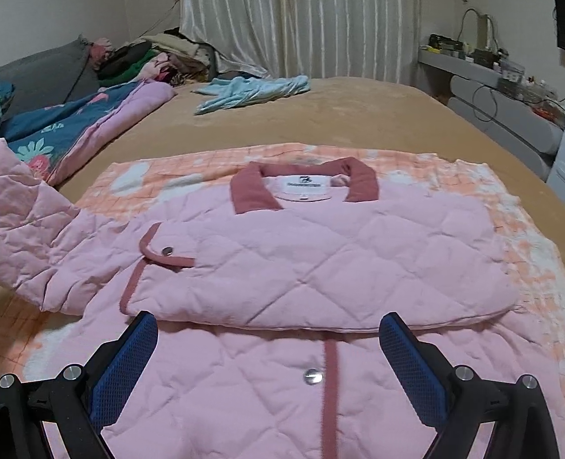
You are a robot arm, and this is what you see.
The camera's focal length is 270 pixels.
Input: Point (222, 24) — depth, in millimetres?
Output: ~1945 mm
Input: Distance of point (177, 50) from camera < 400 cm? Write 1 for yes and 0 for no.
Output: 1
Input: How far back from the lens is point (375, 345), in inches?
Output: ~8.8 in
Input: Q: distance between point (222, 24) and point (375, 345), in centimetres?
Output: ~271.4 cm
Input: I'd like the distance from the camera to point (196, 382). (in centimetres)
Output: ~20.0 cm
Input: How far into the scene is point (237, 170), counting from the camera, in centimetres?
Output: ~53.1 cm
